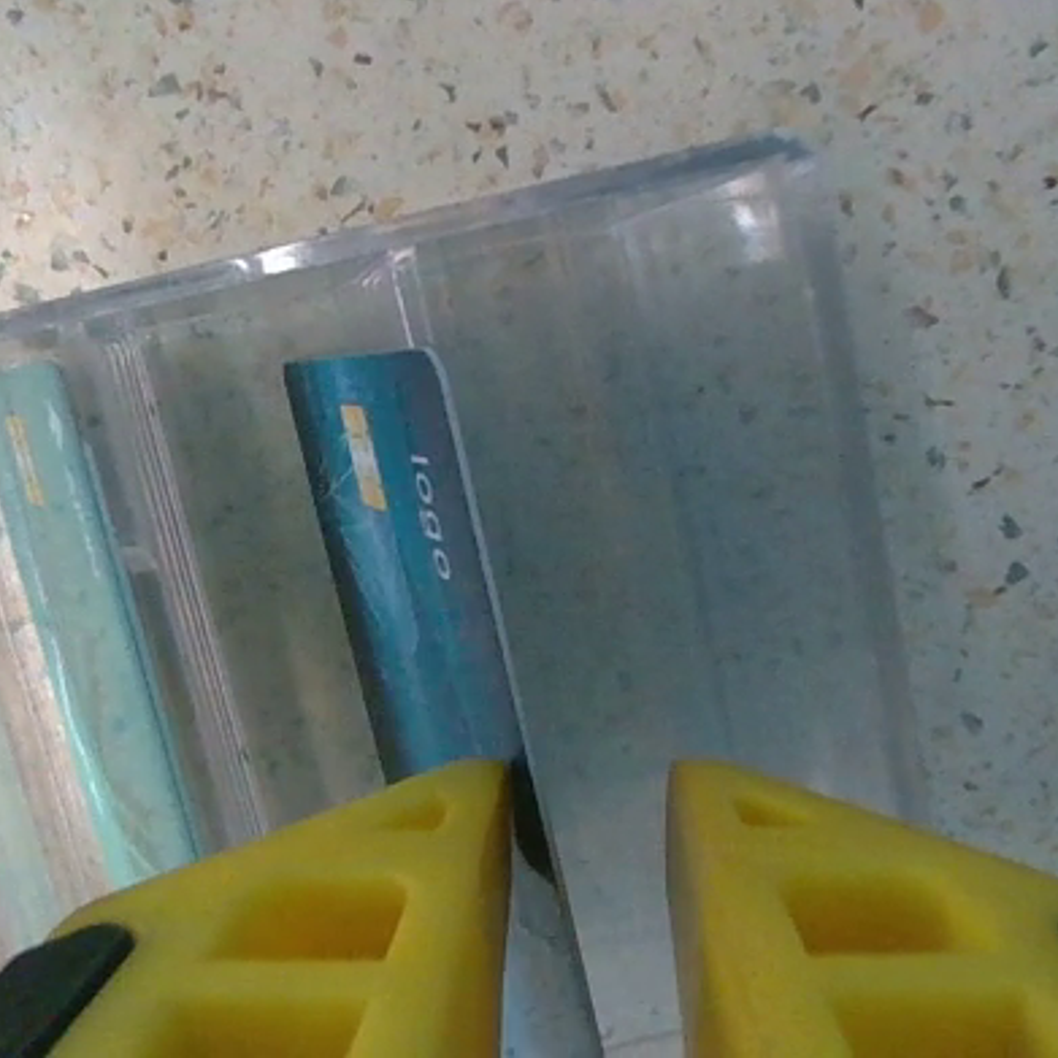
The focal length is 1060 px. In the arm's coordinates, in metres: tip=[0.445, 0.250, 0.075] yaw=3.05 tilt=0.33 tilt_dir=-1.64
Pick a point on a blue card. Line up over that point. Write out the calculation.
Blue card: pixel (412, 572)
Going straight down, the gripper lands at: (588, 609)
Gap right in the picture ≈ -0.017 m
Gap up in the picture ≈ 0.019 m
Picture right, in the arm's axes = (cos(yaw), sin(yaw)) = (cos(3.05), sin(3.05)) = (-0.996, 0.091)
Picture up, in the arm's axes = (-sin(yaw), cos(yaw)) = (-0.091, -0.996)
Move = gap right · picture right + gap up · picture up = -0.017 · (-0.996, 0.091) + 0.019 · (-0.091, -0.996) = (0.015, -0.020) m
New position = tip + move = (0.445, 0.250) + (0.015, -0.020) = (0.460, 0.230) m
Distance to move = √(0.015² + (-0.020)²) = 0.025 m
Already lined up (within 0.02 m)? 0.025 ≥ 0.02, so no
